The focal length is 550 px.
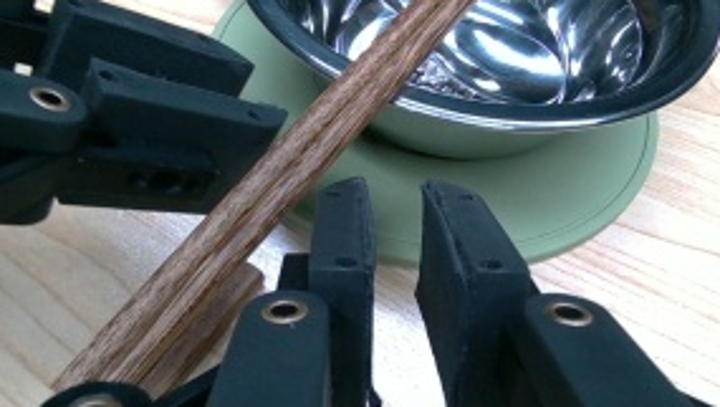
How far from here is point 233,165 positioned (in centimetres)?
10.9

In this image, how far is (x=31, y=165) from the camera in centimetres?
7.7

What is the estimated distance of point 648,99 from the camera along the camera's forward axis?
12.6cm

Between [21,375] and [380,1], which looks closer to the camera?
[21,375]

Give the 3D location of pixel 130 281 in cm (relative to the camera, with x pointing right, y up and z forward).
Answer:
(-6.2, -2.1, 14.7)

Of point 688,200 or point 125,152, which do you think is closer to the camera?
point 125,152

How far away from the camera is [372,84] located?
0.347ft

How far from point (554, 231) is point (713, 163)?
0.07 m

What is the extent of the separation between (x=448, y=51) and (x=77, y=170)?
0.13 meters

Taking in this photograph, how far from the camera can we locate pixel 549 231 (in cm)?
16.3

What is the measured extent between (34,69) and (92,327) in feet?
0.22

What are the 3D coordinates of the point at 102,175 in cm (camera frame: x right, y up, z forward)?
(-4.3, 0.5, 9.0)

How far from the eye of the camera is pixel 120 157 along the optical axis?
3.55 inches

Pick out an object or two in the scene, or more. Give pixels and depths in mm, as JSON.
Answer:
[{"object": "round green mat", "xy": [574, 198], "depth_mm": 169}, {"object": "steel bowl", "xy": [521, 21], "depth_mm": 194}]

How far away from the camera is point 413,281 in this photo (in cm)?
15.4

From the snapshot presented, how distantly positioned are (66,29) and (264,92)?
0.297ft

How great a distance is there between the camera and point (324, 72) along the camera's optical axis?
127 millimetres

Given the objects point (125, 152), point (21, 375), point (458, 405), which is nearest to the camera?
point (458, 405)
